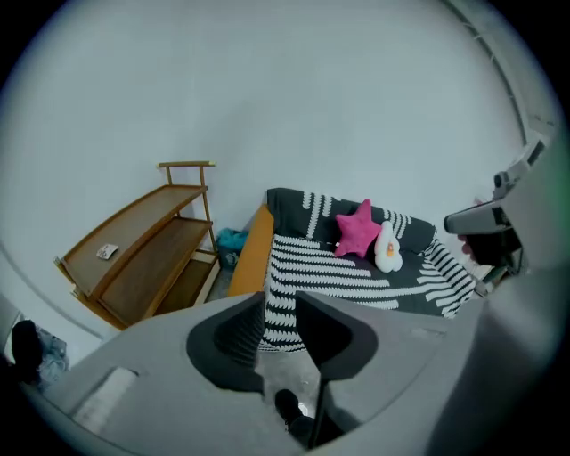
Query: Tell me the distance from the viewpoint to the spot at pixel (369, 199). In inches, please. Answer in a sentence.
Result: I'd say 27.7 in.
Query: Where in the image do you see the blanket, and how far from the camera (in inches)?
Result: (356, 276), 26.3 in
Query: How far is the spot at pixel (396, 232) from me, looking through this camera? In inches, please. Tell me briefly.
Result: About 34.0 in.
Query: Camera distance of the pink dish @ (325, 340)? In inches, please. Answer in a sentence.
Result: I can't spot any pink dish.
